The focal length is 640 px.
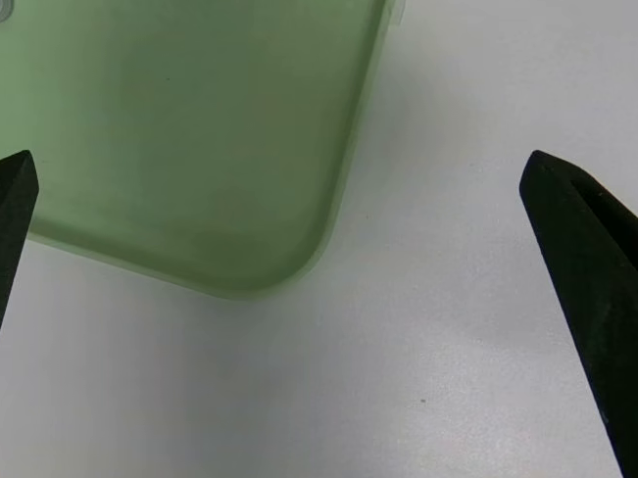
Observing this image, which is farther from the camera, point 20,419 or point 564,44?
point 20,419

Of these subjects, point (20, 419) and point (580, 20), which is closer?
point (580, 20)

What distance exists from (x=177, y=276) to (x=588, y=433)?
6.10 inches

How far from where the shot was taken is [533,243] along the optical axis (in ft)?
0.770

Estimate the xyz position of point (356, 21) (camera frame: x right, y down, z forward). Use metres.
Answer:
(0.013, -0.079, 0.229)

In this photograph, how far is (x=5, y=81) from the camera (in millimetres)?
238

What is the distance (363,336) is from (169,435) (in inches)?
3.36

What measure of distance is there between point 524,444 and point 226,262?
123mm

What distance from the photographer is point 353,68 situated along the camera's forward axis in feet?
0.758

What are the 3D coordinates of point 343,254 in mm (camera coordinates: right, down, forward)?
(8, 5, 238)

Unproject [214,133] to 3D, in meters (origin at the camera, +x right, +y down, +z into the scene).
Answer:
(-0.040, -0.040, 0.236)

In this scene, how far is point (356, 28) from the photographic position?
0.230 meters

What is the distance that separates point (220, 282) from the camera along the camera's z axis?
9.48 inches

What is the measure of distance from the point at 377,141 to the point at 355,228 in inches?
1.29

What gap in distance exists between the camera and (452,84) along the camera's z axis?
0.759 ft

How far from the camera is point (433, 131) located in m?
0.233

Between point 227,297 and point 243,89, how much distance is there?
0.079 meters

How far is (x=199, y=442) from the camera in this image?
0.247 metres

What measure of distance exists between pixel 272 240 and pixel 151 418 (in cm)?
8.6

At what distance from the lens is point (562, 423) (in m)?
0.239
